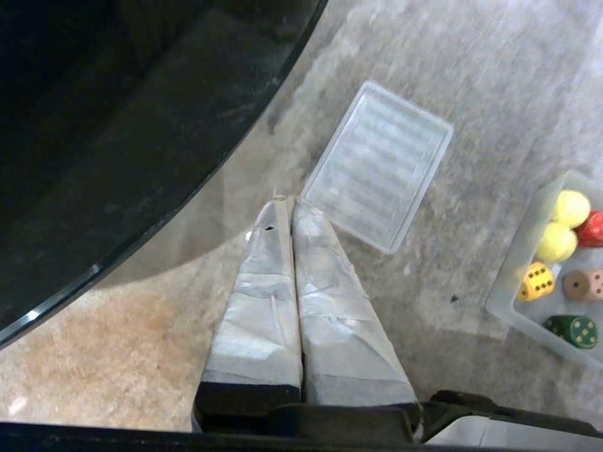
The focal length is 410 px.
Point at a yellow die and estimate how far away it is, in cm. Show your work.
Pixel: (539, 280)
Edge pixels: (532, 300), (545, 266)
Apparent size = √((545 - 532)² + (300 - 266)²) = 36 px
Actual size ≈ 6.0 cm
Distance = focal length · actual size / apparent size = 410 · 6.0 / 36 = 68.3 cm
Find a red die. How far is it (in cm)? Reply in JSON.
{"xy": [597, 231], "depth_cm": 66.2}
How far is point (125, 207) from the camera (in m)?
0.218
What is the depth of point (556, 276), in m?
0.692
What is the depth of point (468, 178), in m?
0.724
